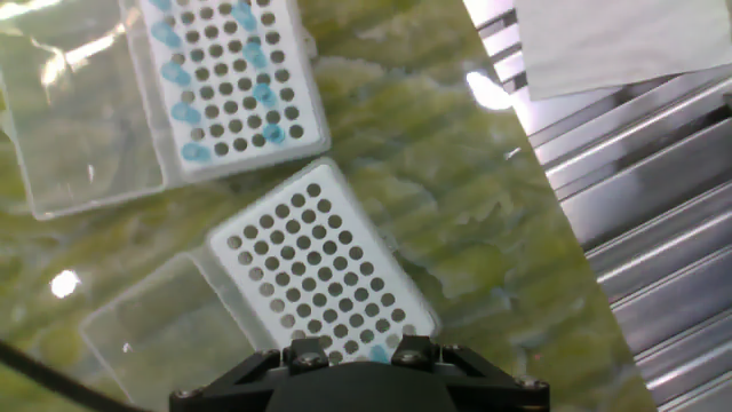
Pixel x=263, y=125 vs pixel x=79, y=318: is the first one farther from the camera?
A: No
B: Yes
A
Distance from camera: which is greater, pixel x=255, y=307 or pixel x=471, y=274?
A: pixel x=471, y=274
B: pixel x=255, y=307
A
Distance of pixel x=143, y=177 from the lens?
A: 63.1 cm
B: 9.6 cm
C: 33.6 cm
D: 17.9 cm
C
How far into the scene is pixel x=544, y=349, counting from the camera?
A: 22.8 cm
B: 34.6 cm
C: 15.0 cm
B
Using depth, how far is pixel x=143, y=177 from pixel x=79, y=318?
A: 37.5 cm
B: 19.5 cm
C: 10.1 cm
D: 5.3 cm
C
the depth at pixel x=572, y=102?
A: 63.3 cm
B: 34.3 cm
B
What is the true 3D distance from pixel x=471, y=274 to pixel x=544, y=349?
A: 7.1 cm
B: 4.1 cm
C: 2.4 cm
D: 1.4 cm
A
